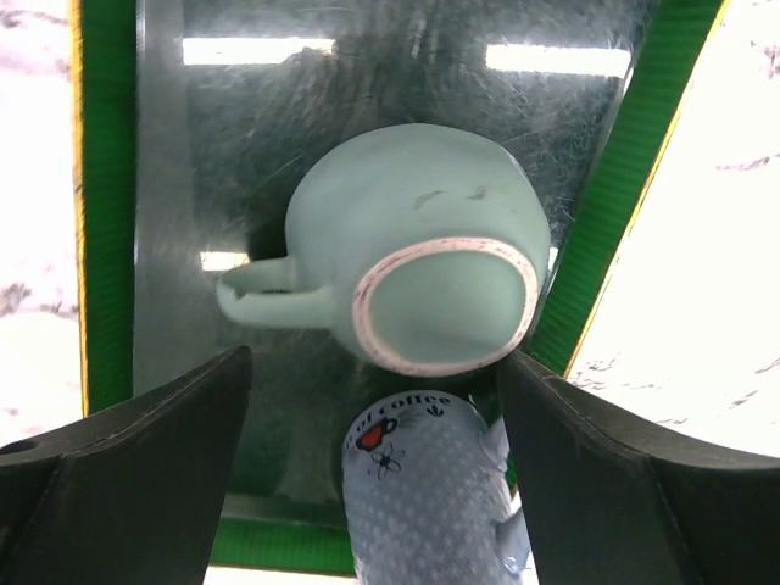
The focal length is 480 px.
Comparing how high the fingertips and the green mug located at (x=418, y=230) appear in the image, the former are lower.
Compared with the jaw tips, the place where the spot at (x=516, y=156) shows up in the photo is higher.
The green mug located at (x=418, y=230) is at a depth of 12 cm.
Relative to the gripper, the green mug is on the right.
